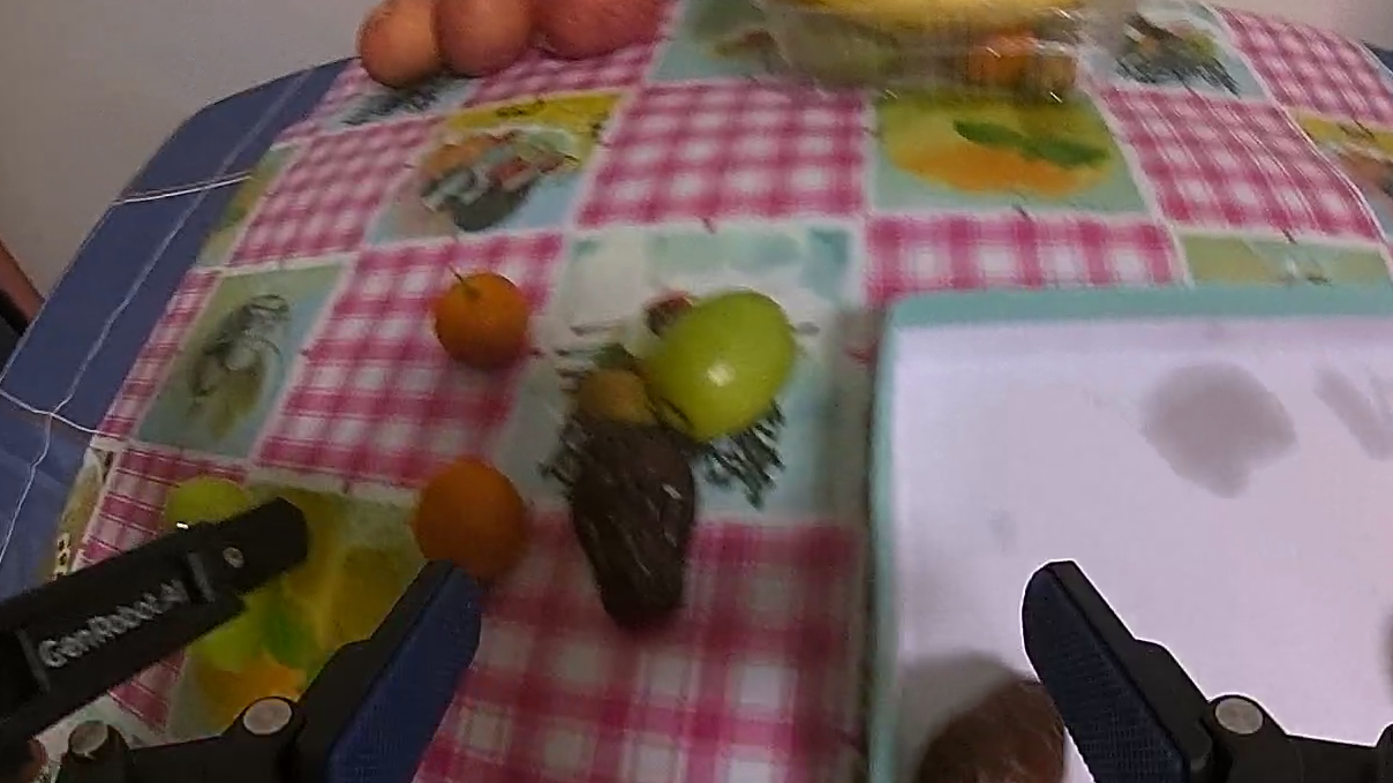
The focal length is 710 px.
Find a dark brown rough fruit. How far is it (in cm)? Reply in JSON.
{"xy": [989, 774], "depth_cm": 12.6}
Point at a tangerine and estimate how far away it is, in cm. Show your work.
Location: (483, 316)
Endpoints: (480, 272), (480, 369)
Span in pixels = 369 - 272 = 97 px
Physical span ≈ 3.5 cm
Depth = focal length · physical span / span in pixels = 710 · 3.5 / 97 = 25.6 cm
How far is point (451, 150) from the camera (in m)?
0.347
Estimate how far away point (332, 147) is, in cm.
38.8
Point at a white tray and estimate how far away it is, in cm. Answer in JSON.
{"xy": [1297, 483], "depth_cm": 17.3}
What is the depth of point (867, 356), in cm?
23.3
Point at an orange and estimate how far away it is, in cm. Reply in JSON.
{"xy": [471, 519], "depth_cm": 18.7}
